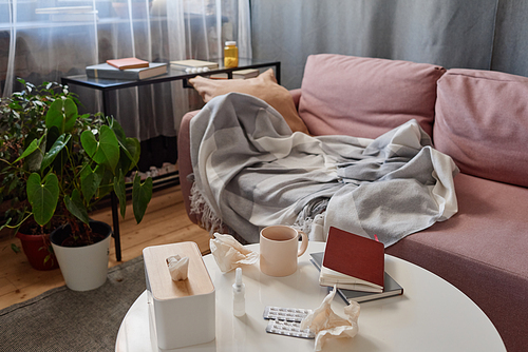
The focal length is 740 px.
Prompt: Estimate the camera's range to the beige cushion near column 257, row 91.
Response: 2.82 metres.

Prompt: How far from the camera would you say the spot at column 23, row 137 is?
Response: 2.50 metres.

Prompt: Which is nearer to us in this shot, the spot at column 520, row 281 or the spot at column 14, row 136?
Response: The spot at column 520, row 281.

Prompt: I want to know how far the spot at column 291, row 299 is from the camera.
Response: 1.77 metres.

